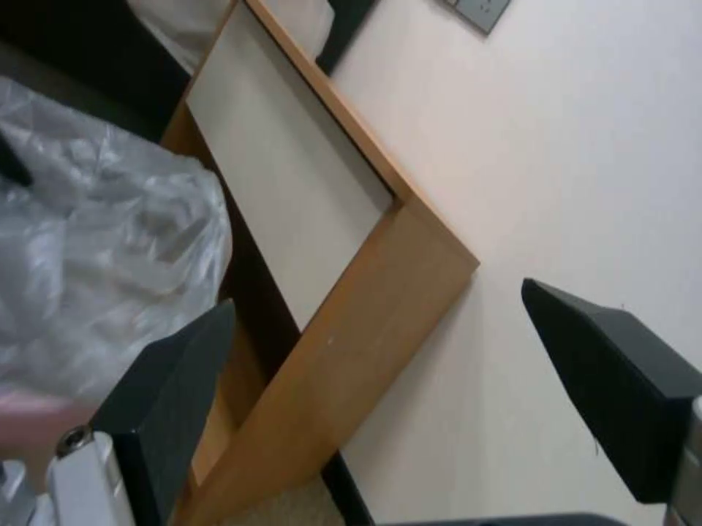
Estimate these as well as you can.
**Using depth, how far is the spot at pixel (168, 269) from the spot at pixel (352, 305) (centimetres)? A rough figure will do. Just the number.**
20

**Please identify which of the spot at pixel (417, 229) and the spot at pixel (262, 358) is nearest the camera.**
spot at pixel (417, 229)

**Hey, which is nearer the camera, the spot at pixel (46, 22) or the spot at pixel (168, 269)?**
spot at pixel (168, 269)

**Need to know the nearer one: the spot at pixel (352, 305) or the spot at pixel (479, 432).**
spot at pixel (352, 305)

